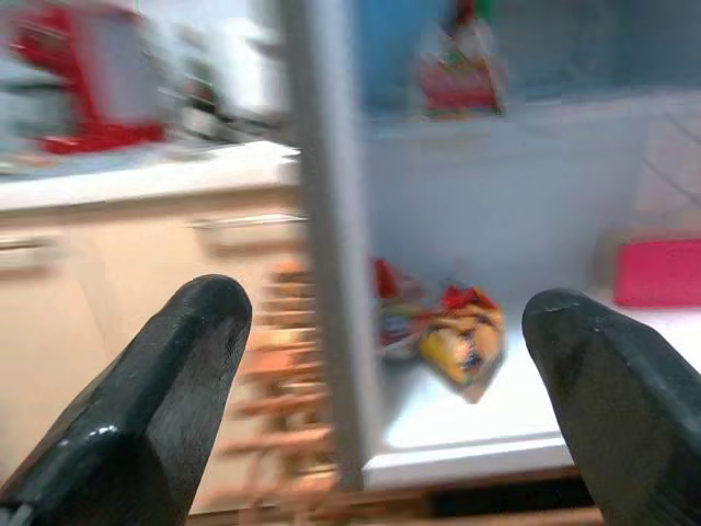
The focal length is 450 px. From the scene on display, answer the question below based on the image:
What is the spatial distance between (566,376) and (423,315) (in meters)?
0.235

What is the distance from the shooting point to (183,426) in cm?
6.9

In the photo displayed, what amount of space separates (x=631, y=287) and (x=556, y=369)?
1.107 ft

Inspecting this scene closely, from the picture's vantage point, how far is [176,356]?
0.221 ft

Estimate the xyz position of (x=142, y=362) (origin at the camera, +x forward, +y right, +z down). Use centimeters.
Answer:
(6.5, -3.1, 1.5)

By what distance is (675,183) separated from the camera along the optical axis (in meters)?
0.398

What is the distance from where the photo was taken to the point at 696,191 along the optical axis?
39.9cm

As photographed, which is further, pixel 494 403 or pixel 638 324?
pixel 494 403

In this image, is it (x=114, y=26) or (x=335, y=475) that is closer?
(x=335, y=475)

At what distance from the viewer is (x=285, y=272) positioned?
0.603 metres

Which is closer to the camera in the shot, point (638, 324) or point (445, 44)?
point (638, 324)

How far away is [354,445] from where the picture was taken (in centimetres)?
22.6

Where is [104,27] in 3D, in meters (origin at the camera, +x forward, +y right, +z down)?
(0.823, -0.462, -0.441)

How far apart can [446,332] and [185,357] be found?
24.8cm

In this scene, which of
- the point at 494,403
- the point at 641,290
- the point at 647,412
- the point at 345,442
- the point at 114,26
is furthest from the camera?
the point at 114,26

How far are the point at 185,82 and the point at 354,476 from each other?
0.900 meters

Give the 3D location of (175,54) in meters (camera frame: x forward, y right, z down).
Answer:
(0.900, -0.360, -0.428)

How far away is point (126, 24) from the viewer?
0.859 metres

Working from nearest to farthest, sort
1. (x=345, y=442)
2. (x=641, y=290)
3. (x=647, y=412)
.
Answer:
1. (x=647, y=412)
2. (x=345, y=442)
3. (x=641, y=290)

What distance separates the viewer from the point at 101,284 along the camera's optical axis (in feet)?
2.134

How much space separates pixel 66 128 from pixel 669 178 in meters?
0.976

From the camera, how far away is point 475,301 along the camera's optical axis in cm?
31.8

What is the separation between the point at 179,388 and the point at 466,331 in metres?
0.249
